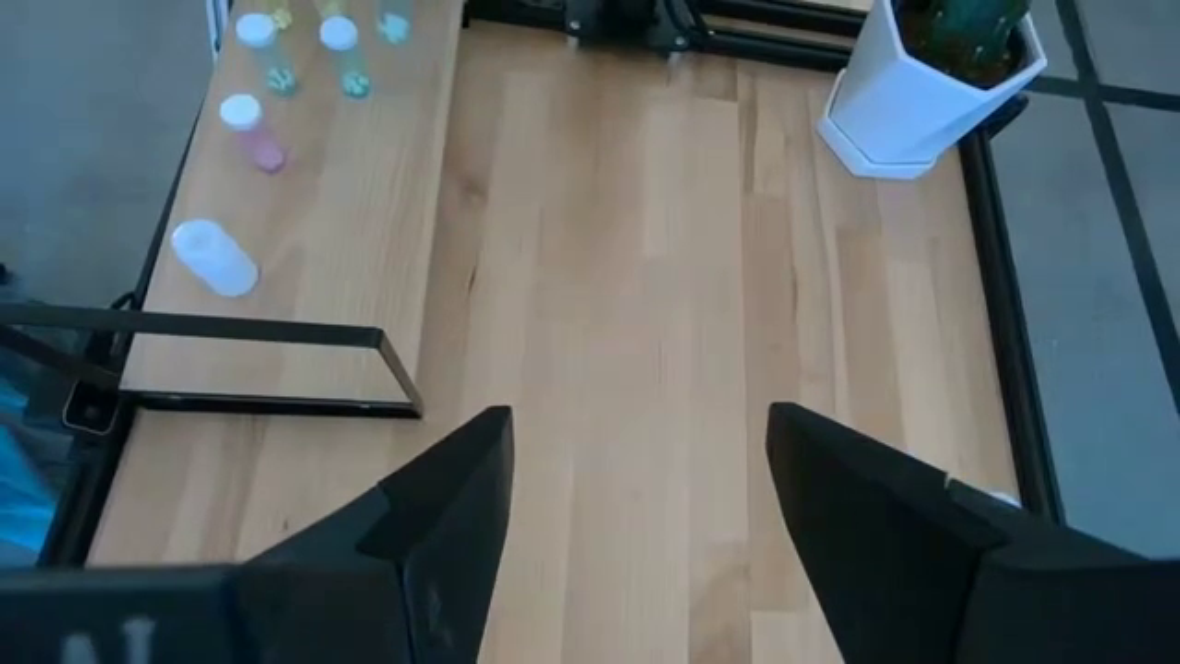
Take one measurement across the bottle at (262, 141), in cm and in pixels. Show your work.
Real span ≈ 6.4 cm
Edge pixels: (229, 96), (281, 167)
Span in the image = √((281 - 229)² + (167 - 96)²) = 88 px
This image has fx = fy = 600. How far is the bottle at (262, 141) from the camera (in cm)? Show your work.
Depth = focal length × real span / span in the image = 600 × 6.4 / 88 = 43.6 cm
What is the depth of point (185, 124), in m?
1.467
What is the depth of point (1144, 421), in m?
1.552
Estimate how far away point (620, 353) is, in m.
0.506
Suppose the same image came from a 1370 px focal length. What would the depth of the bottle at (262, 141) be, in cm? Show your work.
Depth = focal length × real span / span in the image = 1370 × 6.4 / 88 = 99.6 cm
